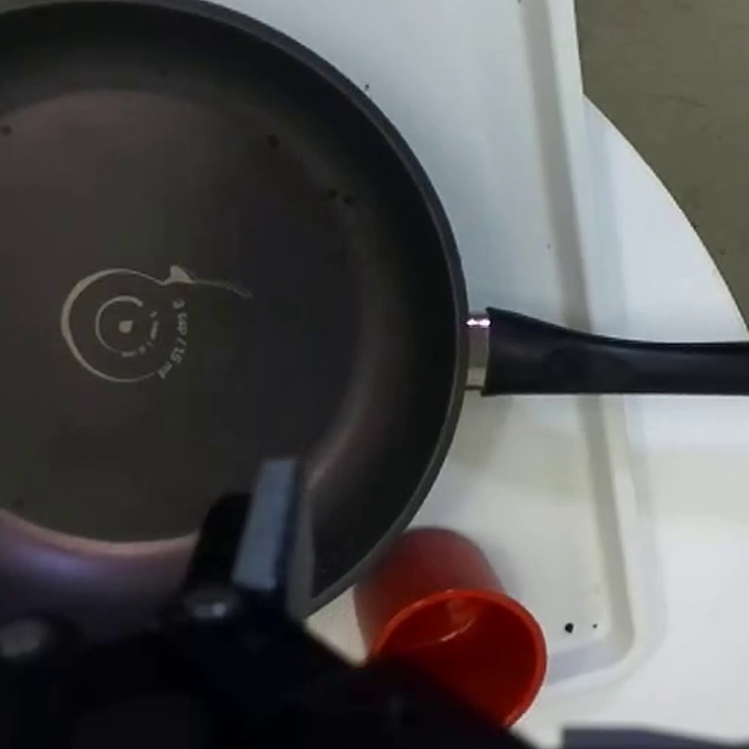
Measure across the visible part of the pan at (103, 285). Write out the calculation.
Actual size ≈ 25.7 cm
Opposite edges: (267, 28), (340, 592)
Apparent size = √((340 - 267)² + (592 - 28)²) = 569 px
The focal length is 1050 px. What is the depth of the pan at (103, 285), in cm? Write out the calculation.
Distance from the camera = focal length × actual size / apparent size = 1050 × 25.7 / 569 = 47.4 cm
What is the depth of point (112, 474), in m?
0.536
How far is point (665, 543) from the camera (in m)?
0.605
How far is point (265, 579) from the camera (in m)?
0.121
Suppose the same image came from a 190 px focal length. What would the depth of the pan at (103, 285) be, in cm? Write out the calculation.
Distance from the camera = focal length × actual size / apparent size = 190 × 25.7 / 569 = 8.6 cm
